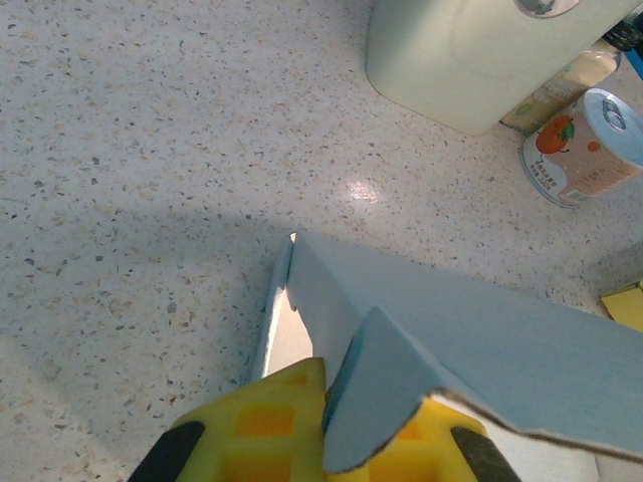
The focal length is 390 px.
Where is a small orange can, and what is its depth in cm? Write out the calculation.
Position in the image: (586, 151)
Endpoints: (538, 189), (636, 114)
Apparent size = sqrt((636 - 538)**2 + (189 - 114)**2) = 123 px
Real size ~ 9.7 cm
Distance = focal length * real size / apparent size = 390 * 9.7 / 123 = 30.8 cm
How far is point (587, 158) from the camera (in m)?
0.292
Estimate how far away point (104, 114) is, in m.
0.205
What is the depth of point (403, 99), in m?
0.299
